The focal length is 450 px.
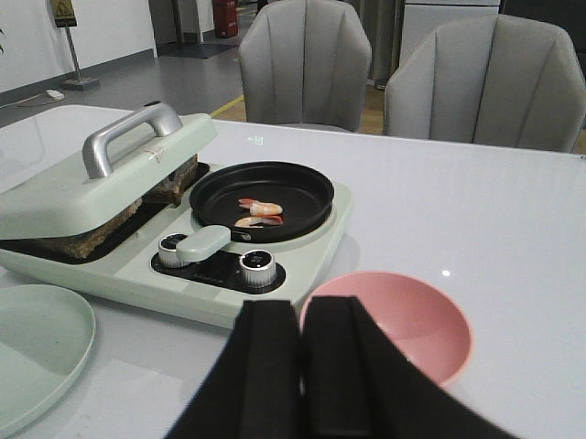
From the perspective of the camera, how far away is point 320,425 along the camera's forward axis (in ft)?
0.24

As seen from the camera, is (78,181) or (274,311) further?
(78,181)

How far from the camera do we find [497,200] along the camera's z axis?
25.56 inches

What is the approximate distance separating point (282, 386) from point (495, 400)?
35.2 cm

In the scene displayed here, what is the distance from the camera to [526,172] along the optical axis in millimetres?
728

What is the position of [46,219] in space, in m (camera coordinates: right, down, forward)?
(-0.222, 0.010, 0.413)

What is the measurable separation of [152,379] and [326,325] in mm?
336

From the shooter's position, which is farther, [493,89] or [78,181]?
[493,89]

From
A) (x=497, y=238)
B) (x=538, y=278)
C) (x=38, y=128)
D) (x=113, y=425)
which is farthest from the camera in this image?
(x=38, y=128)

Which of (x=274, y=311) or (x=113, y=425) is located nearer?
(x=274, y=311)

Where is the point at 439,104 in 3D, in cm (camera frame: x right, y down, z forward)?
(40.7, -28.6, 124.1)

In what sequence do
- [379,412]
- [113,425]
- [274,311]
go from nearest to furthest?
[379,412] → [274,311] → [113,425]

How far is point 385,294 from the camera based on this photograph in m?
0.42

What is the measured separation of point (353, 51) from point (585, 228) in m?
1.19

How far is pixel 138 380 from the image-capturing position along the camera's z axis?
0.39 metres

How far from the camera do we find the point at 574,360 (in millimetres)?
397

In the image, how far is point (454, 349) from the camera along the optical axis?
35.6 centimetres

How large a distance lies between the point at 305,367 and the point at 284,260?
34.4 cm

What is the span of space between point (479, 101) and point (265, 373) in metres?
1.29

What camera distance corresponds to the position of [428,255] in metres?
0.54

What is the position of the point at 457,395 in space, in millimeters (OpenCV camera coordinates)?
(135, 152, 369)

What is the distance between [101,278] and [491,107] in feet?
3.63

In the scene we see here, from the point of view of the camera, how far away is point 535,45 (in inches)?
44.36
